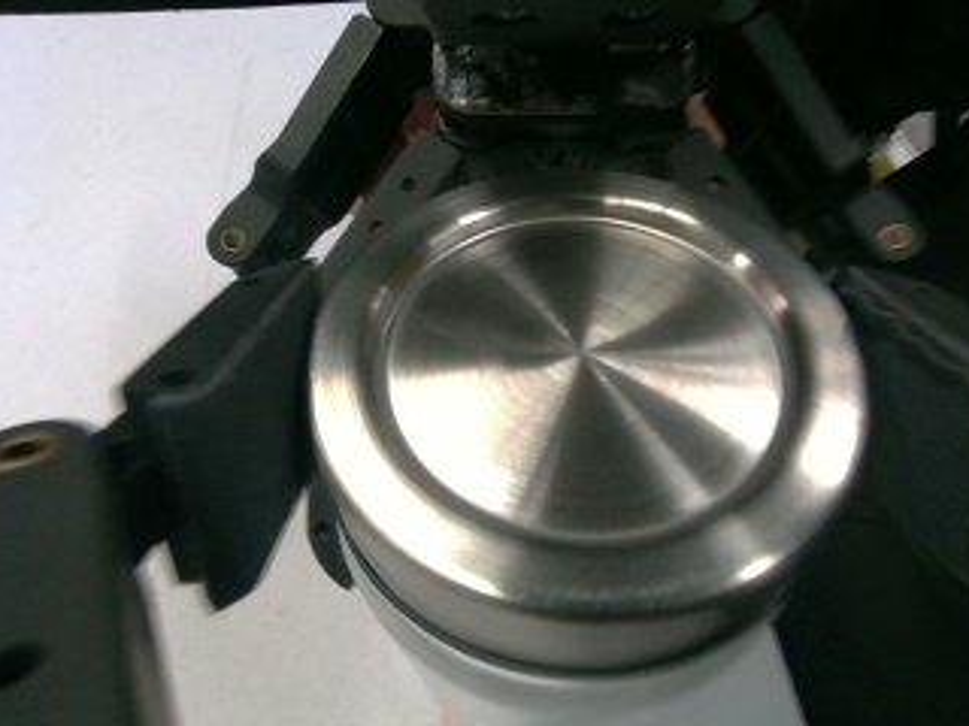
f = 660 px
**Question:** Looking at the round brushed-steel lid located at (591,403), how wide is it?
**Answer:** About 66 mm.

